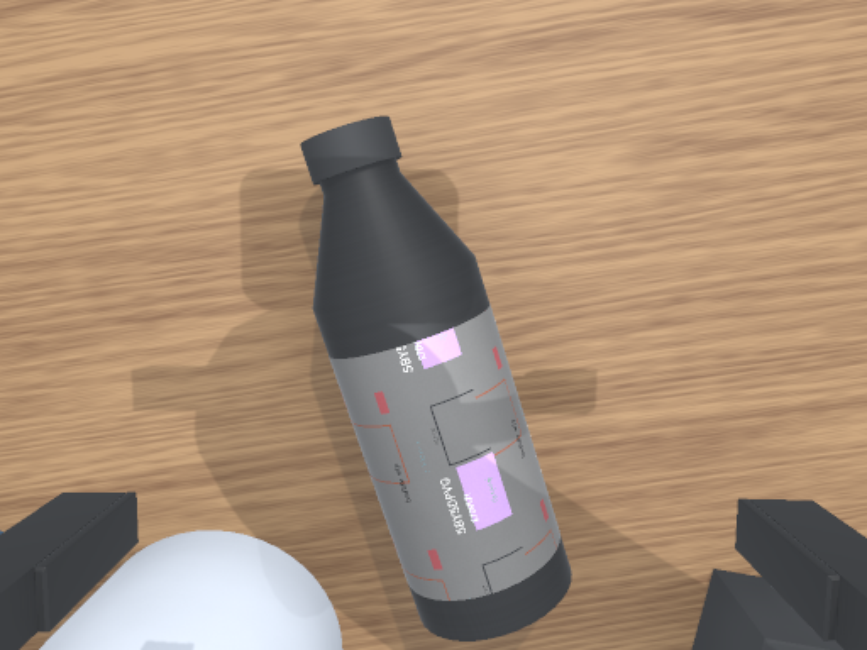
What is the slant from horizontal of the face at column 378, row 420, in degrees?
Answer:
about 35 degrees
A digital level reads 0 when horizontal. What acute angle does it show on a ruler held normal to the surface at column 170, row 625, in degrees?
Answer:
about 2 degrees
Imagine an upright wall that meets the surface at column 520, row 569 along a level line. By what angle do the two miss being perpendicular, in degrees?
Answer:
about 26 degrees
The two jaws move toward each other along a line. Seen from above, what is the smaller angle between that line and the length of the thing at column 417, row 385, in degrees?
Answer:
about 72 degrees
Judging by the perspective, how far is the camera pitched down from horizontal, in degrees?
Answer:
about 80 degrees
